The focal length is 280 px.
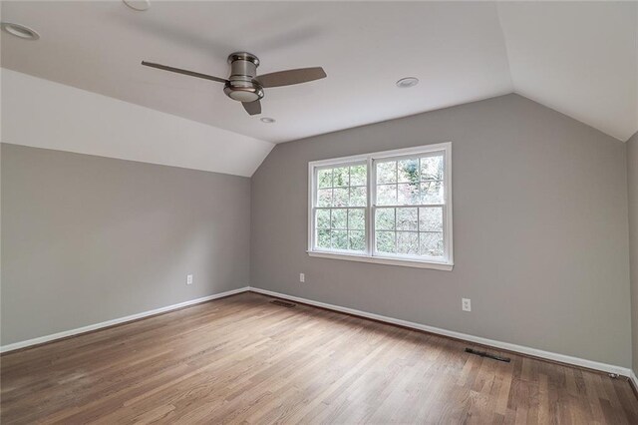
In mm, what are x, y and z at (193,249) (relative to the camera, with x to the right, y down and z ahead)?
(-1907, 570, 4324)

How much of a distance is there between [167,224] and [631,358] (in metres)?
5.11

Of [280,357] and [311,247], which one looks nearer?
[280,357]

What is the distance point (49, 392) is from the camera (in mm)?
2133

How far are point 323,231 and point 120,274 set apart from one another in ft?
8.93

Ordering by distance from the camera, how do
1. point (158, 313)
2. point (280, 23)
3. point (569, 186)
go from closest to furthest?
point (280, 23), point (569, 186), point (158, 313)

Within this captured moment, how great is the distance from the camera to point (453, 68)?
2.33 meters

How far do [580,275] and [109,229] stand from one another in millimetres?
4992

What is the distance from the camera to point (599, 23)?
4.59ft

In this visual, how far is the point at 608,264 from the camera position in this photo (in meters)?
2.41

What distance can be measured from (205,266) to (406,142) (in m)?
3.48

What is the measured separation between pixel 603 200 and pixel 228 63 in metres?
3.34

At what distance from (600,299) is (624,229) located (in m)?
0.62

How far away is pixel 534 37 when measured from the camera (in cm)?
175

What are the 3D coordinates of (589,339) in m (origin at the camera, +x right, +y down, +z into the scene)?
(2.36, 1.11, 2.47)

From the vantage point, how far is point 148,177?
3828 mm

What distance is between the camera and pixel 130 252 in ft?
12.0

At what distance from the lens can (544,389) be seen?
218 centimetres

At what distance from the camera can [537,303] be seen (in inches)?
105

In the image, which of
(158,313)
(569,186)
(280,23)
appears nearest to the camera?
(280,23)

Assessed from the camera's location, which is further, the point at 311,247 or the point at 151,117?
the point at 311,247

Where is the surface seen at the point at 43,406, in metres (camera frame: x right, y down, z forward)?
(-1.92, 1.35, 1.97)

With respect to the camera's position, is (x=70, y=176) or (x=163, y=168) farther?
(x=163, y=168)
